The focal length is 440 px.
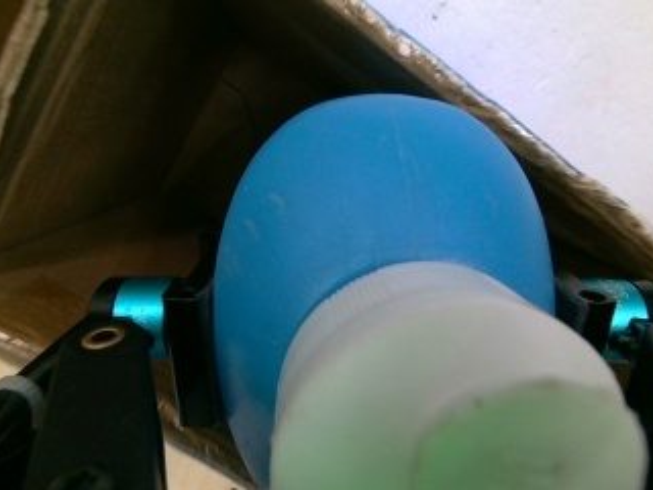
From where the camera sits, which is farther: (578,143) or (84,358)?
(578,143)

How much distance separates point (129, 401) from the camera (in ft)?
0.228

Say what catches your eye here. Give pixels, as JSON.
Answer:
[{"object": "white cap", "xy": [451, 399]}]

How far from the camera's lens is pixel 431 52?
0.766ft

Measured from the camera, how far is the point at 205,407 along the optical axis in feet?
0.318

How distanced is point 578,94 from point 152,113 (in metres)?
0.217

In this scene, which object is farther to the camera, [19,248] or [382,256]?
[19,248]

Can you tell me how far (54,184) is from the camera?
0.391 ft

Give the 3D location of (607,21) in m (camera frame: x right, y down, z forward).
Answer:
(0.148, -0.118, 0.230)

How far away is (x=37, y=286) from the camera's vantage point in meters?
0.112

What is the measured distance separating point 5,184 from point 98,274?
43 mm

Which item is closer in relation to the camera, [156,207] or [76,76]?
[76,76]

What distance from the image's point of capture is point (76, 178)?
131 mm

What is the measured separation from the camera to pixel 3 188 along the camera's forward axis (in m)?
0.097

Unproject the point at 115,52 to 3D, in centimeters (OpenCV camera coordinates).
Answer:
(-5.5, -5.0, 11.4)

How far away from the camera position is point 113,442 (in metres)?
0.063

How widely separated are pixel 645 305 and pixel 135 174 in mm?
181
